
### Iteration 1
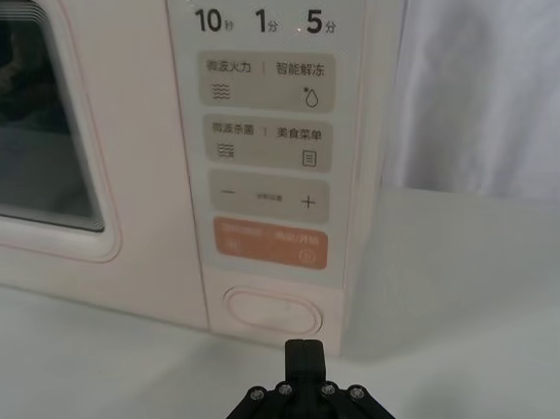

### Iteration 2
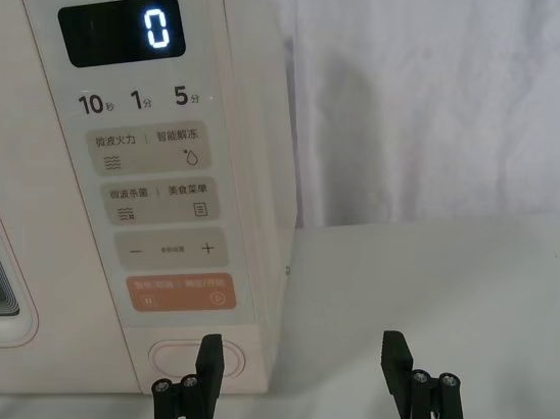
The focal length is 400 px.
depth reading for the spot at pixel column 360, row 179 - 54.5 centimetres
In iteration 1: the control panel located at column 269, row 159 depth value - 18.0 centimetres
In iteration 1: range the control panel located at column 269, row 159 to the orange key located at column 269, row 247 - 4.8 centimetres
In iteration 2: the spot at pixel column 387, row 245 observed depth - 43.2 centimetres
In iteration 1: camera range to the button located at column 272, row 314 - 22.8 centimetres
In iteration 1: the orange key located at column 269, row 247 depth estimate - 20.4 centimetres
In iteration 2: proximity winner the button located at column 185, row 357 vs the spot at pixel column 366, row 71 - the button located at column 185, row 357
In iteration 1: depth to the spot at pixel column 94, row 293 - 26.7 centimetres
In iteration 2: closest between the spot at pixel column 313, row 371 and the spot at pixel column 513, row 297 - the spot at pixel column 313, row 371
